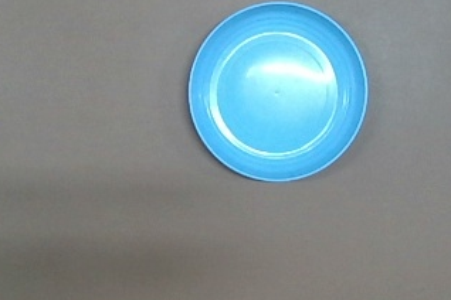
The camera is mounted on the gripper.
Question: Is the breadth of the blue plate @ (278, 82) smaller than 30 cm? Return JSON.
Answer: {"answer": true}

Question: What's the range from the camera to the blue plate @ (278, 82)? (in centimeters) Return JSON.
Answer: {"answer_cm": 62.0}

